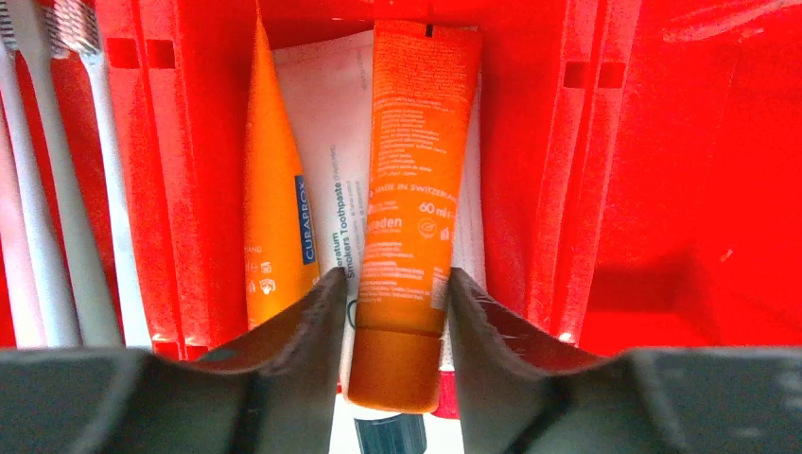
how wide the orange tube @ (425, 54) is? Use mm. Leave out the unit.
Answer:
29
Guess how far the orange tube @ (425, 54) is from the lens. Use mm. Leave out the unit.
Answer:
152
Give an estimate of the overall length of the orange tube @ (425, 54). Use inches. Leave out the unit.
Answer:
5.4
